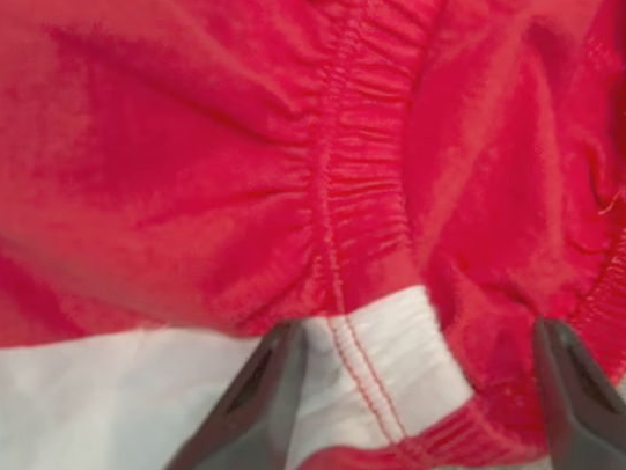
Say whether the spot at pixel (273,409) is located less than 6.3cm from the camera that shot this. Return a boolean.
False
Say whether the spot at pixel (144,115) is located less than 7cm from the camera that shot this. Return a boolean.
False
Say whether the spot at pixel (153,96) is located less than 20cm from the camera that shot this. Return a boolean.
True
